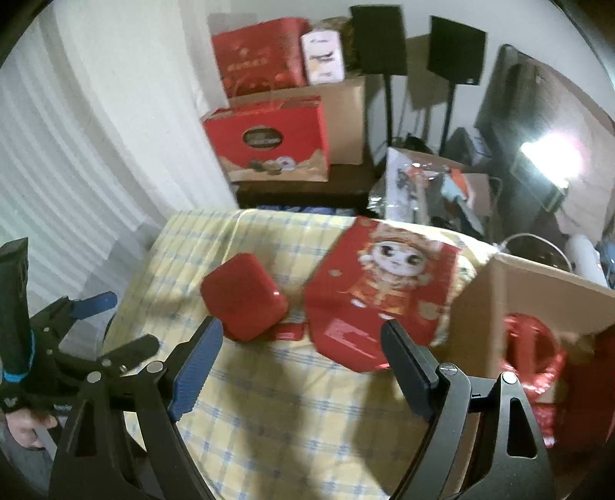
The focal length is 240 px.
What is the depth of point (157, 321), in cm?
29.7
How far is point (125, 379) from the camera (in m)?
0.062
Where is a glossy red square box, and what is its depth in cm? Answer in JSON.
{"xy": [243, 296], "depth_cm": 23.1}
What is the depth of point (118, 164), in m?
0.338
